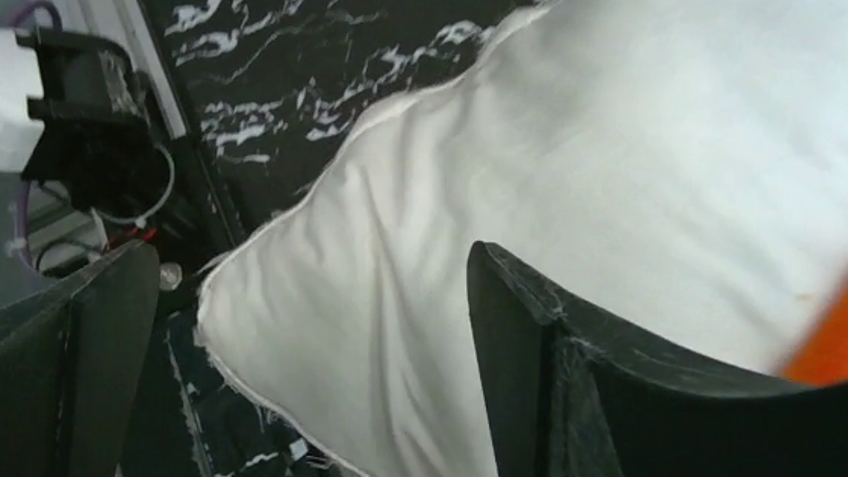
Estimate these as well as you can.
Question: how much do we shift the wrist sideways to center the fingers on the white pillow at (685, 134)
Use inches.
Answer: Right 4.5 in

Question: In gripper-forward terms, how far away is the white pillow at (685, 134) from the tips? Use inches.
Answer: 2.2 in

